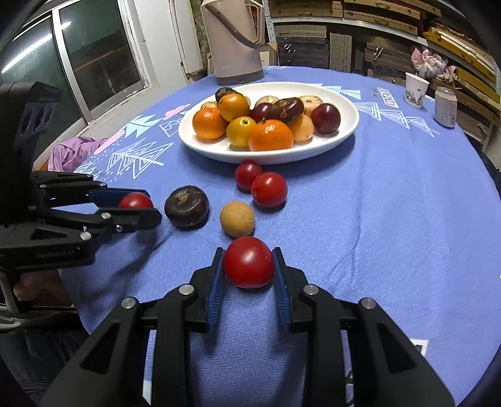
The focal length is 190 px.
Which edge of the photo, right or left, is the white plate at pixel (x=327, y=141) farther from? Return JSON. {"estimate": "left"}
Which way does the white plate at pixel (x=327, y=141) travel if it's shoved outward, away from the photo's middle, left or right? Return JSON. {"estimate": "right"}
